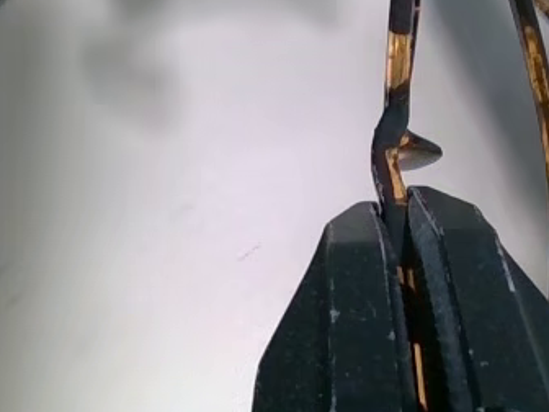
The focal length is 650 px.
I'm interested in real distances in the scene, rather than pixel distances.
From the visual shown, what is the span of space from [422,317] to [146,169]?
187 mm

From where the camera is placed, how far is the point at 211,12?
288 millimetres

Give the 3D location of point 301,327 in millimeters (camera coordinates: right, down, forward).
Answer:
(3, 13, 70)

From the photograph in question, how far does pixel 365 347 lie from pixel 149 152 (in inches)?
7.76

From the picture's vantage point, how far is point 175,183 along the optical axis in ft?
0.78

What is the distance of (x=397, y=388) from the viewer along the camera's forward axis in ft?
0.20

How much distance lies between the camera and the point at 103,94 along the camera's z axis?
0.28 meters

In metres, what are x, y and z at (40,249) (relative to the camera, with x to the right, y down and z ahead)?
(-0.083, 0.015, 0.237)

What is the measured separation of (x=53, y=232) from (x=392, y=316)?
0.637 ft

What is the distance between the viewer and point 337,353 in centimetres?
6.4

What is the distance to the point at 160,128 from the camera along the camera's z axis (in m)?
0.26

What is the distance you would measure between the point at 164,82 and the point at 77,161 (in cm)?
4.7

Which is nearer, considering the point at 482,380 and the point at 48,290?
the point at 482,380

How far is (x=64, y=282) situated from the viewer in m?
0.23

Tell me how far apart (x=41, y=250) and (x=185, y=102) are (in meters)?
0.08

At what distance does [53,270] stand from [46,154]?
5.5 cm

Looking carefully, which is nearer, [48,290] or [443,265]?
[443,265]

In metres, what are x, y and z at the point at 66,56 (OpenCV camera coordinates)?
(-0.092, -0.067, 0.293)

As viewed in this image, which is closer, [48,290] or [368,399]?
[368,399]

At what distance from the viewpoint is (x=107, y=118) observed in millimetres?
266

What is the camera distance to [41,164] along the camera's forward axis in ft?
0.85
